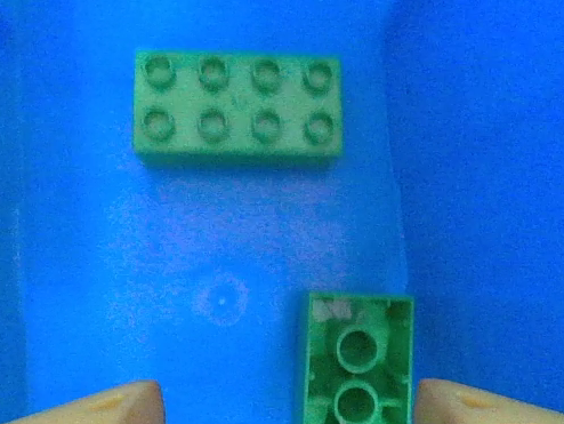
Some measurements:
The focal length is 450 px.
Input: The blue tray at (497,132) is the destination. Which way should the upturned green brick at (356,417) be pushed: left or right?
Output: right
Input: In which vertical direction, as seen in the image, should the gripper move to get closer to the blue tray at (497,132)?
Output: up
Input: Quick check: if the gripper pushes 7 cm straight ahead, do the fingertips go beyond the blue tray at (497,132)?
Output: yes
